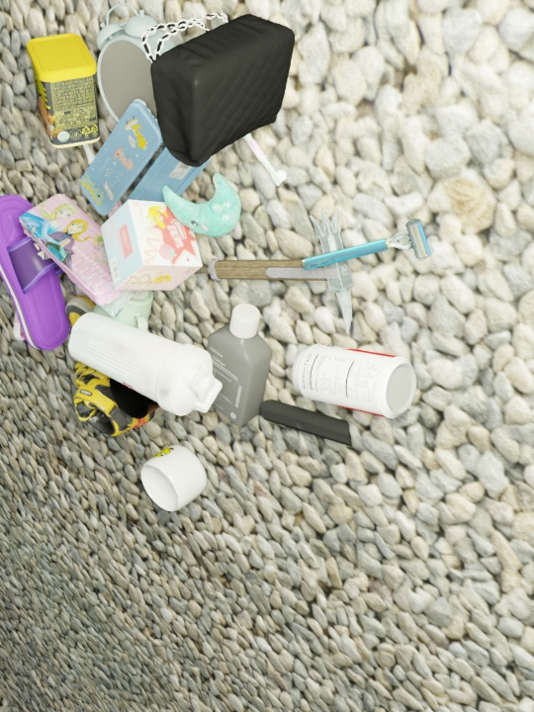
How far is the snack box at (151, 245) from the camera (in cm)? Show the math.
Edge pixels: (103, 245), (197, 245)
Physical size parallel to the image plane ≈ 12.2 cm
Apparent size = 197 - 103 = 94 px
Focal length ≈ 910 px
Depth = focal length · physical size / apparent size = 910 · 12.2 / 94 = 118.1 cm
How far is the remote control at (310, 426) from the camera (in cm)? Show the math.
Edge pixels: (259, 407), (350, 435)
Physical size parallel to the image plane ≈ 12.5 cm
Apparent size = √((350 - 259)² + (435 - 407)²) = 95 px
Depth = focal length · physical size / apparent size = 910 · 12.5 / 95 = 119.7 cm
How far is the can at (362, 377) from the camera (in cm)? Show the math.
Edge pixels: (293, 364), (416, 393)
Physical size parallel to the image plane ≈ 14.6 cm
Apparent size = √((416 - 293)² + (393 - 364)²) = 126 px
Depth = focal length · physical size / apparent size = 910 · 14.6 / 126 = 105.4 cm
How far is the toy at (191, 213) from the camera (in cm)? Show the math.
Edge pixels: (171, 212), (238, 194)
Physical size parallel to the image plane ≈ 8.6 cm
Apparent size = √((238 - 171)² + (212 - 194)²) = 69 px
Depth = focal length · physical size / apparent size = 910 · 8.6 / 69 = 113.4 cm
